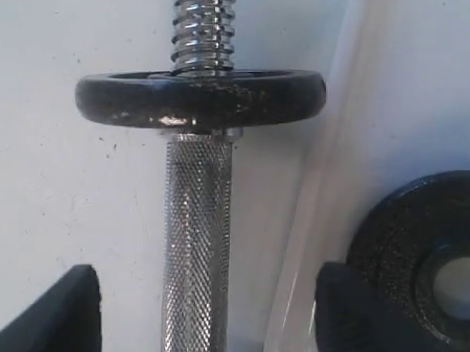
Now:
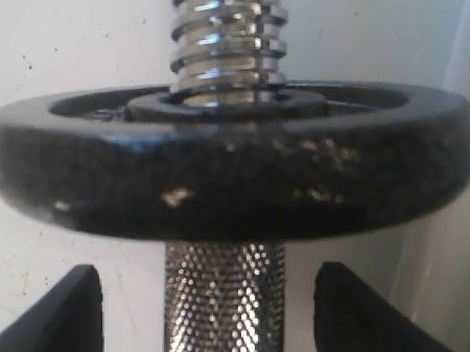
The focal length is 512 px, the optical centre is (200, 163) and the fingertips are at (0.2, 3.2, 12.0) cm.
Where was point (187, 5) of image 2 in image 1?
[180, 25]
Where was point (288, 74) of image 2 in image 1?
[236, 64]
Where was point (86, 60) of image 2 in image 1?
[118, 55]
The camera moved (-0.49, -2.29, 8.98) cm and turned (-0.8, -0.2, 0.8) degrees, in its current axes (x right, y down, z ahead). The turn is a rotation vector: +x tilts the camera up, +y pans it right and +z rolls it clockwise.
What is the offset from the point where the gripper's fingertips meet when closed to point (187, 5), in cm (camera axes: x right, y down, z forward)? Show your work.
Match in image 1: (180, 25)
Lens distortion: small
Corrected for the turn = (180, 25) rotated by (0.8, 0.2, -0.8) degrees = (180, 18)
Shift in y = 18 − 5 = 13 px
Pixels from centre = 18 − 163 = -145 px
Depth = (focal length × move down − pixels from centre × move ahead) ÷ shift = (512 × (-2.29) − (-145) × 8.98) ÷ 13 = (-1172.48 − (-1302.1)) ÷ 13 = 129.62 ÷ 13 = 10.0 cm
Right of the camera = (x − centre x) × depth ÷ focal length = (187 − 200) × 10.0 ÷ 512 = -0.3 cm
Down from the camera = (y − centre y) × depth ÷ focal length = (5 − 163) × 10.0 ÷ 512 = -3.1 cm
From the fingertips = (right, down, depth) − fingertips = (-0.3, -3.1, 10.0) − (0.2, 3.2, 12.0) = (-0.5, -6.3, -2.0) cm
Between the fingers? no
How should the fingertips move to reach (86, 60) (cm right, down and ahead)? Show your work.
Match in image 1: (118, 55)
Lens distortion: small
Corrected for the turn = (118, 55) rotated by (0.8, 0.2, -0.8) degrees = (118, 49)
Shift in x = 118 − 86 = 32 px
Pixels from centre = 118 − 200 = -82 px
Depth = (focal length × move right − pixels from centre × move ahead) ÷ shift = (512 × (-0.49) − (-82) × 8.98) ÷ 32 = (-250.88 − (-736.36)) ÷ 32 = 485.48 ÷ 32 = 15.2 cm
Right of the camera = (x − centre x) × depth ÷ focal length = (86 − 200) × 15.2 ÷ 512 = -3.4 cm
Down from the camera = (y − centre y) × depth ÷ focal length = (60 − 163) × 15.2 ÷ 512 = -3.1 cm
From the fingertips = (right, down, depth) − fingertips = (-3.4, -3.1, 15.2) − (0.2, 3.2, 12.0) = (-3.6, -6.3, 3.2) cm
Between the fingers? no
